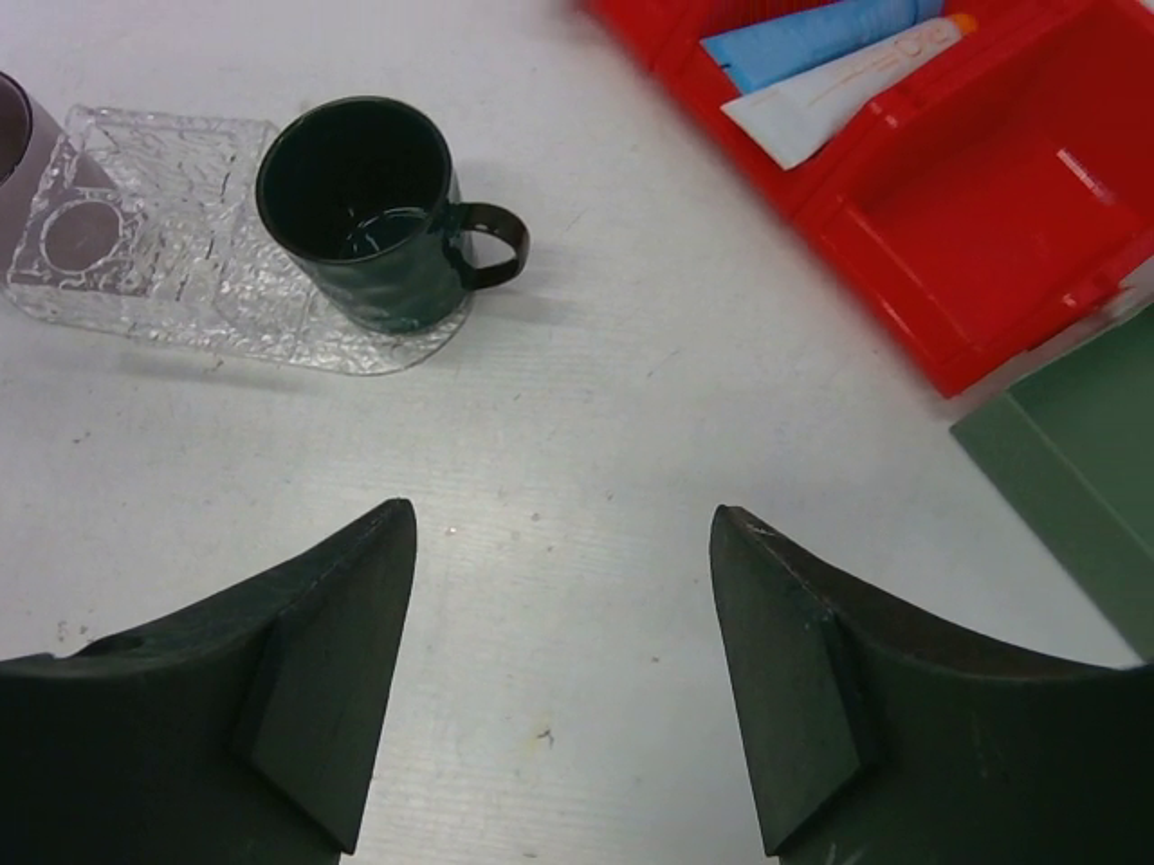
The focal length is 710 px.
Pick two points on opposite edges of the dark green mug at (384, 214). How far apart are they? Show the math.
Real span ≈ 11.3 cm
Edges: (298, 120), (463, 302)
Span in pixels = sqrt((463 - 298)^2 + (302 - 120)^2) = 246 px
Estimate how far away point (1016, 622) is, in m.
0.33
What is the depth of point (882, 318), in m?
0.35
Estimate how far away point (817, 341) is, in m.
0.37
